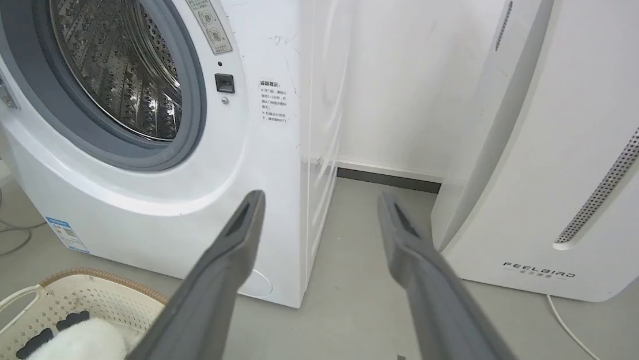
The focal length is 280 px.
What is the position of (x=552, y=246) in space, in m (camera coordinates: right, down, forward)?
(0.455, 0.129, 0.546)

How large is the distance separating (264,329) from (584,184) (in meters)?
0.638

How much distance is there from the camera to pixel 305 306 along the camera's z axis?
624mm

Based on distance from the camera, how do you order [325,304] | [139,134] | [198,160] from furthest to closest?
[325,304] → [139,134] → [198,160]

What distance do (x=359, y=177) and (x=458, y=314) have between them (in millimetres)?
934

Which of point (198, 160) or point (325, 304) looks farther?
point (325, 304)

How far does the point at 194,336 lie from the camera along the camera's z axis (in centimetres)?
6.0

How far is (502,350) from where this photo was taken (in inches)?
2.25

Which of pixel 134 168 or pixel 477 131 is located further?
pixel 477 131

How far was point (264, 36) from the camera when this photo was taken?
28.4cm

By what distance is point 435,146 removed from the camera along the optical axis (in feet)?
2.787

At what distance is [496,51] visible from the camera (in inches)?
19.78

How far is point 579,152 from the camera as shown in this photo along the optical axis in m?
0.427

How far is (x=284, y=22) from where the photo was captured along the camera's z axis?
0.272 metres

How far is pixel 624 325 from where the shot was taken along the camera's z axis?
0.597 meters

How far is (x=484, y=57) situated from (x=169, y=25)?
0.692 m

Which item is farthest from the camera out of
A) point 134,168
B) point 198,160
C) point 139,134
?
point 139,134

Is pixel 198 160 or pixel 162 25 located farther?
pixel 198 160

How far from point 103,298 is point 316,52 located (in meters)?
0.596

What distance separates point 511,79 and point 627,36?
0.441ft

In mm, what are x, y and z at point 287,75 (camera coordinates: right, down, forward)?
(-34, -111, 301)

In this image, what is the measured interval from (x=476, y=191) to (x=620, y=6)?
1.100ft

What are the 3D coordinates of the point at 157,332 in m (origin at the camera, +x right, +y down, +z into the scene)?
(-0.035, 0.033, 0.060)
